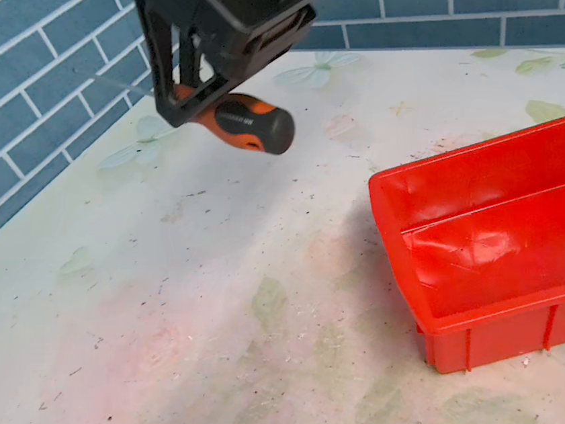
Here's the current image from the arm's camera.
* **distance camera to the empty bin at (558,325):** 23.7 centimeters
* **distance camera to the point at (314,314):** 32.7 centimeters
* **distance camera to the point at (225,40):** 16.3 centimeters
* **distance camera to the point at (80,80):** 66.6 centimeters
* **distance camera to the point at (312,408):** 27.9 centimeters
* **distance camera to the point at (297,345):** 31.3 centimeters
